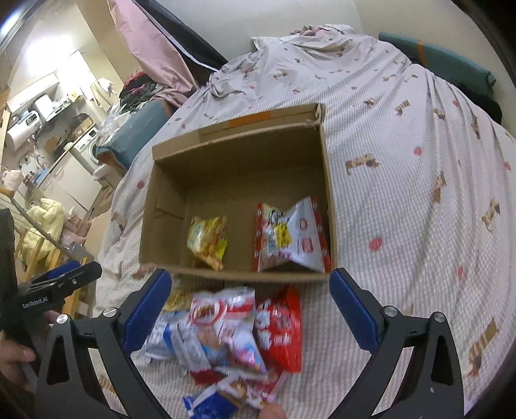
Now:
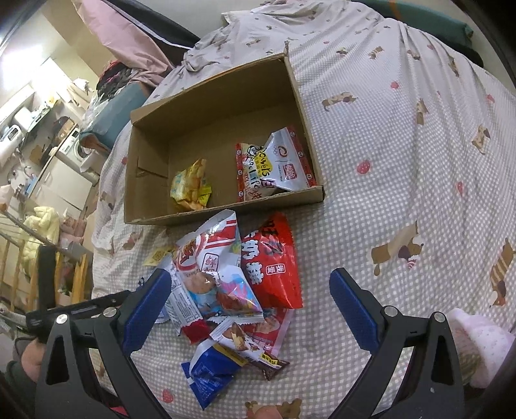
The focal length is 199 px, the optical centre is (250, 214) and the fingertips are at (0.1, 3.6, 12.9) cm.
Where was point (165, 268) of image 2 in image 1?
[180, 320]
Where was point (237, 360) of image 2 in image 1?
[237, 403]
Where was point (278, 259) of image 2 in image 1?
[286, 332]
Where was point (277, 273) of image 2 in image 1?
[283, 344]
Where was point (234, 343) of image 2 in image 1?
[238, 392]
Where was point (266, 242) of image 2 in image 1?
[278, 315]
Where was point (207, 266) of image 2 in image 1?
[223, 334]
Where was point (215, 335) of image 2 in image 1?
[222, 384]
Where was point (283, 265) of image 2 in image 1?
[290, 337]
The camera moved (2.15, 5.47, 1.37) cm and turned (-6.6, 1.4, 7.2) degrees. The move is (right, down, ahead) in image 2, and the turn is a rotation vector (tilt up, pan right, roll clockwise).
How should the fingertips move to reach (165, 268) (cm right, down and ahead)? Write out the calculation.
Match in image 1: (180, 320)
Lens distortion: too large to triangulate
Estimated depth ≈ 20.5 cm
Right of the camera ≈ -9.5 cm
Down from the camera ≈ 6.1 cm
Offset = (right, down, depth) − fingertips = (-9.5, 6.1, 20.5) − (0.1, 3.6, 12.9) = (-9.6, 2.5, 7.6) cm
Would closing now pinch that exact spot? no
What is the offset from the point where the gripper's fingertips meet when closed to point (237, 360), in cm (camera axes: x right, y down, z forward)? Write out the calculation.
Match in image 1: (237, 403)
Lens distortion: too large to triangulate
Estimated depth ≈ 16.8 cm
Right of the camera ≈ -1.3 cm
Down from the camera ≈ 15.4 cm
Offset = (right, down, depth) − fingertips = (-1.3, 15.4, 16.8) − (0.1, 3.6, 12.9) = (-1.4, 11.8, 3.9) cm
Would closing now pinch that exact spot? no
